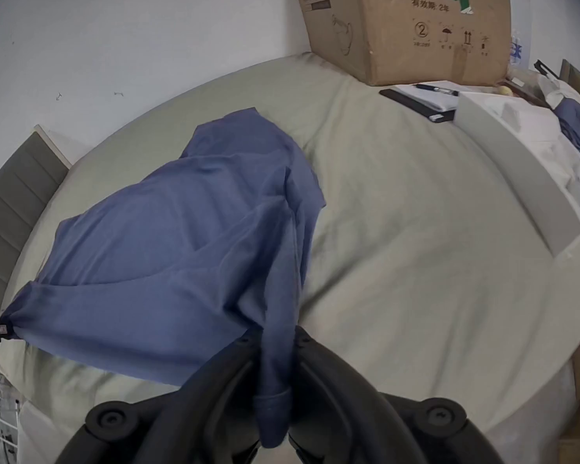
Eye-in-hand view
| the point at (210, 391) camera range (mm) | 54 |
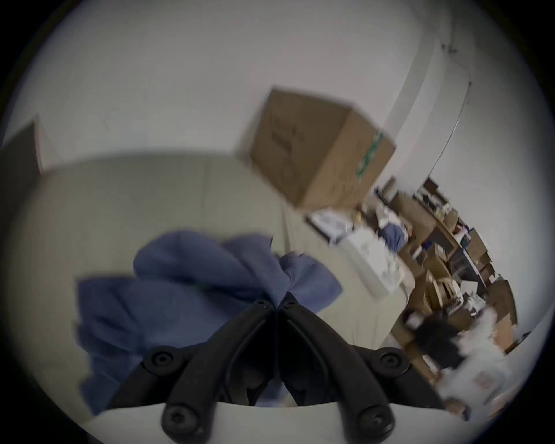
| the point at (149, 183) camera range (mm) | 475 |
